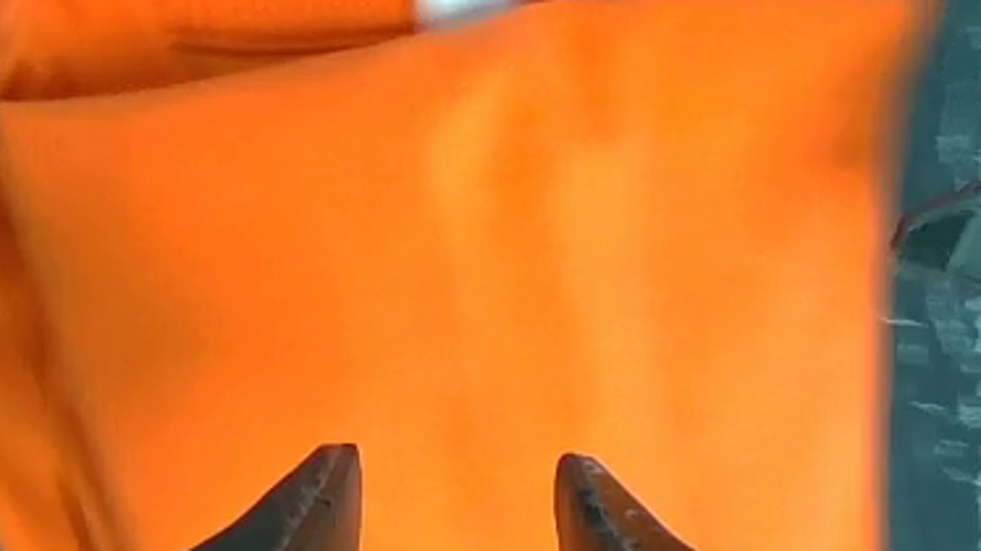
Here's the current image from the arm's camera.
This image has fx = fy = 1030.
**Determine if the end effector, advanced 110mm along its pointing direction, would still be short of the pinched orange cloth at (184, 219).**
no

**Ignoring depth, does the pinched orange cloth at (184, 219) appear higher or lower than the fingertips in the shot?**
higher

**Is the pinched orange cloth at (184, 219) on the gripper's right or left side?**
left

